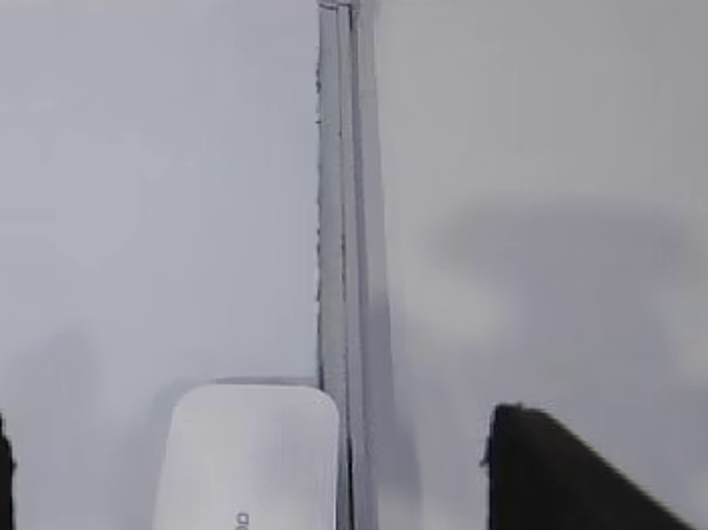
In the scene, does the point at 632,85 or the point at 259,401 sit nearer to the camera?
the point at 259,401

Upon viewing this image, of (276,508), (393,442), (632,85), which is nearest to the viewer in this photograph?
(276,508)

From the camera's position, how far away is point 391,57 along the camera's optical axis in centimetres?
52.8

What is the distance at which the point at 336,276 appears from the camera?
1.409 feet

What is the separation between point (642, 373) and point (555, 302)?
45 mm

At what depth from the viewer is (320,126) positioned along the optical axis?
1.613 feet

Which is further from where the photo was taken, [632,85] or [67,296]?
[632,85]

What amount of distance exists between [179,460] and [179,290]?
0.094 metres

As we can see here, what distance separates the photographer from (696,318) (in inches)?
16.59

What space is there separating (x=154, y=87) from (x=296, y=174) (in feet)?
0.334

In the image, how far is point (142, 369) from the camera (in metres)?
0.403

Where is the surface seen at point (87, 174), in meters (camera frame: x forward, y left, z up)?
(0.474, 0.129, 0.044)

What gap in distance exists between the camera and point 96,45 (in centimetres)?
53.7

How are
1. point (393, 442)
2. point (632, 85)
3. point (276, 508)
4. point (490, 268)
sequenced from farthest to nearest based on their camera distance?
1. point (632, 85)
2. point (490, 268)
3. point (393, 442)
4. point (276, 508)

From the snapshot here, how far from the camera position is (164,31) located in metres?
0.544

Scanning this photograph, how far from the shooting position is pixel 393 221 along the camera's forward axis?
0.456 meters

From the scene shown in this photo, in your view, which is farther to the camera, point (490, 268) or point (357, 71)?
point (357, 71)

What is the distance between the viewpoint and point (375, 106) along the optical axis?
0.504 meters

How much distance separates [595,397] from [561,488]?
1.015ft

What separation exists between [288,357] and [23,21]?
0.283 meters

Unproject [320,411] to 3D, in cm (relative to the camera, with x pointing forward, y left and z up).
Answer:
(36.5, 1.2, -5.4)

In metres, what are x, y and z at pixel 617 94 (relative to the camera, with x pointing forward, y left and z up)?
(0.506, -0.129, 0.084)

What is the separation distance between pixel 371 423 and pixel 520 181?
0.484 ft
